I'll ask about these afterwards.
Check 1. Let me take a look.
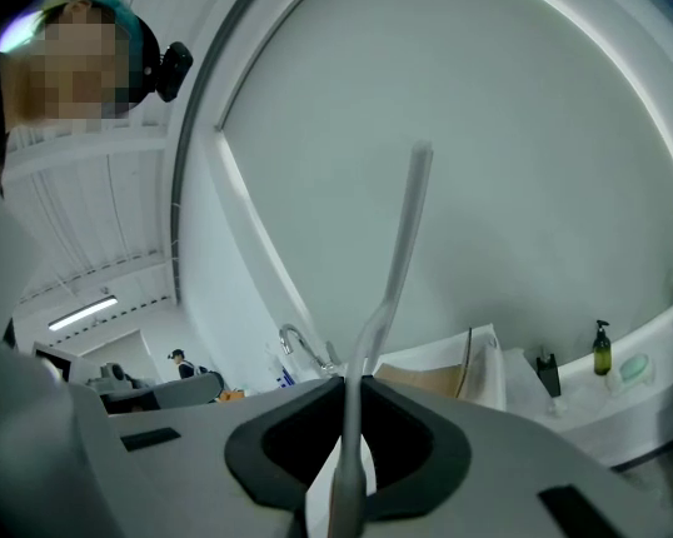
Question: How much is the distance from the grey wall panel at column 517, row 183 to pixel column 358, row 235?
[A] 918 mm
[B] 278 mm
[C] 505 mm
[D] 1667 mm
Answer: C

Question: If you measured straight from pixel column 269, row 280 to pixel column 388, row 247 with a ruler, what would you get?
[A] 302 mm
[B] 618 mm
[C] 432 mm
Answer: B

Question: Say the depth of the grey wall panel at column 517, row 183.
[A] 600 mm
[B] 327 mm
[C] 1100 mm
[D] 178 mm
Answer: B

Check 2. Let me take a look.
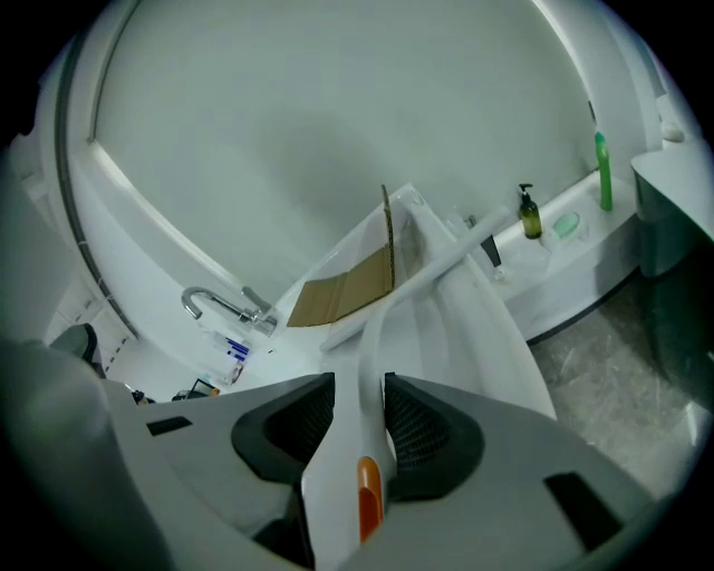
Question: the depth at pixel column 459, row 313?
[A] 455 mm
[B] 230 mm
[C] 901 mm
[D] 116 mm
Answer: D

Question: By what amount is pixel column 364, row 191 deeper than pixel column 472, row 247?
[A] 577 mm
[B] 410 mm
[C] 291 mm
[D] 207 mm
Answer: C

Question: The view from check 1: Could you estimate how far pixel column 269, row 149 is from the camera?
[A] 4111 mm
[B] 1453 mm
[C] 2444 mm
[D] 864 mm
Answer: D

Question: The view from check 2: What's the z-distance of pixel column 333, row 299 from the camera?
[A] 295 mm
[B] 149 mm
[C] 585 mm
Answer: A

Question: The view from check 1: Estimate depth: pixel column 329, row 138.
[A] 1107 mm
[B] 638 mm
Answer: B

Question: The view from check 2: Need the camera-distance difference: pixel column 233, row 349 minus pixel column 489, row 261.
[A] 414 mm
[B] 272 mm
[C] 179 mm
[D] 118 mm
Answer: C

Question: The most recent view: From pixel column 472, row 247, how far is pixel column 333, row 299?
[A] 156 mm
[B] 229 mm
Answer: B

